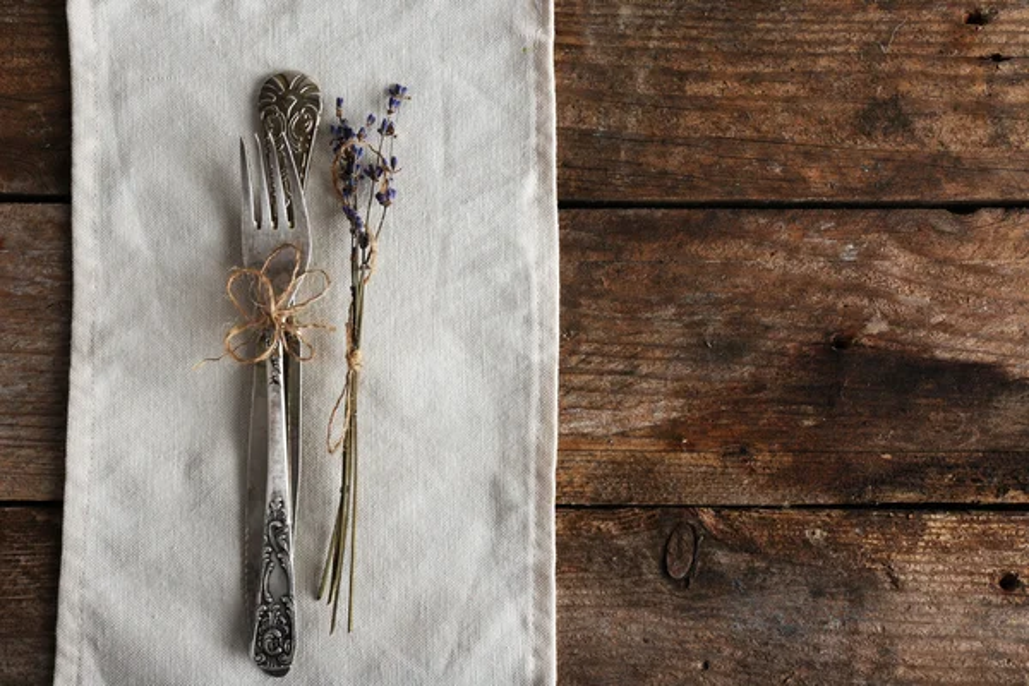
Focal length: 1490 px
is the twine bow over 4 inches wide

No

Give me the longest visible dimension of the lavender sprig at pixel (374, 198). No need to be exact.

8 inches

Depth reading at the fork tine at pixel (276, 187)? No need to be exact.

22 inches

